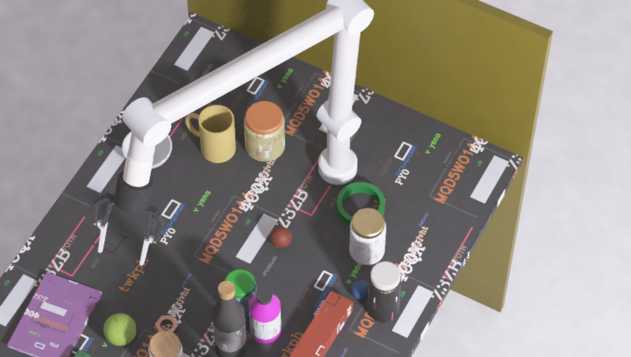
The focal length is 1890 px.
* **estimated 3D distance, the jar at [384, 291] to the ball at [360, 290]:** 11 centimeters.
* **the bottle at [228, 323] range from camera:** 347 centimeters.
* **estimated depth of the ball at [360, 290]:** 363 centimeters.
* **the jar at [384, 291] depth estimate:** 353 centimeters.
* **the spot at pixel [1, 256] z distance from camera:** 446 centimeters.
* **viewer distance to the spot at pixel [299, 20]:** 386 centimeters.
